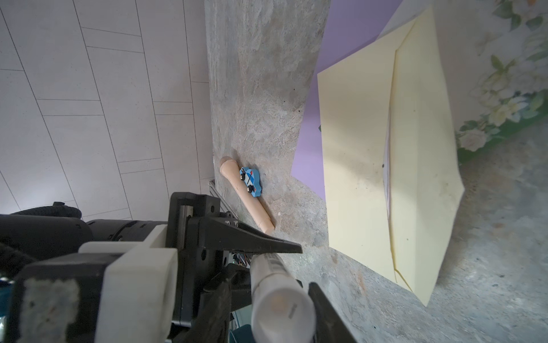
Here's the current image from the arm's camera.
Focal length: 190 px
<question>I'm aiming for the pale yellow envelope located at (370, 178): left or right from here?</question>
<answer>right</answer>
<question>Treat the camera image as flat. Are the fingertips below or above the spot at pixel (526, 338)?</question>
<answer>above</answer>
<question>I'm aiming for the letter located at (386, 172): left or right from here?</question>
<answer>right</answer>
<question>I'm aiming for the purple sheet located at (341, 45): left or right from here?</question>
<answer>right</answer>
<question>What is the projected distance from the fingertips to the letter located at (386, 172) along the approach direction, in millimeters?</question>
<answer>107</answer>
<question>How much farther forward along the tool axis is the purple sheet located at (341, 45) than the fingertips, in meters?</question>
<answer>0.19</answer>
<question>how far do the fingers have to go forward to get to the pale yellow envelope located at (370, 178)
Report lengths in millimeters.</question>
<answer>119</answer>
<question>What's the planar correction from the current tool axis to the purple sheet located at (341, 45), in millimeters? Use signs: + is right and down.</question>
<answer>(87, -121)</answer>
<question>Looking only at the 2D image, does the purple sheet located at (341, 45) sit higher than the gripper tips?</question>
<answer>yes</answer>
